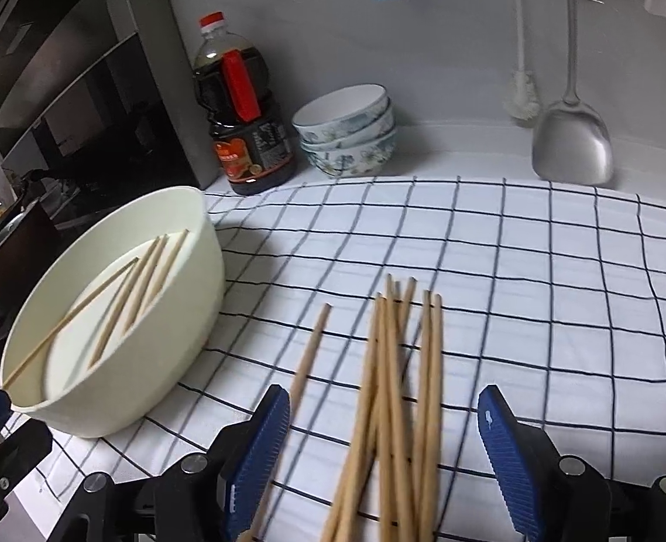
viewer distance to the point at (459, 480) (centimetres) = 16.2
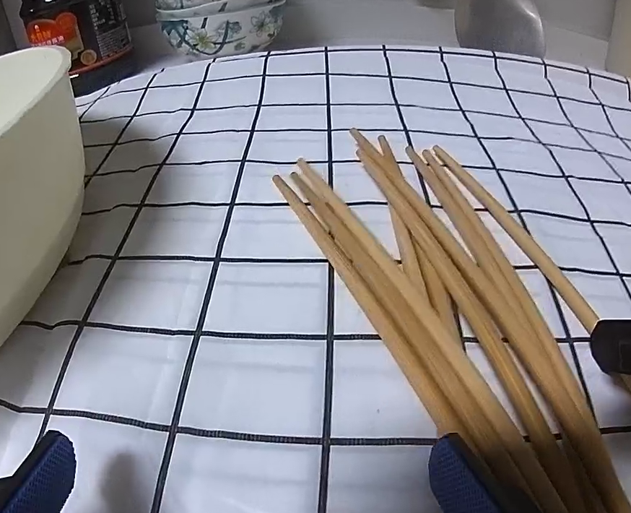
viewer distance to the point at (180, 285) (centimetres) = 16.9
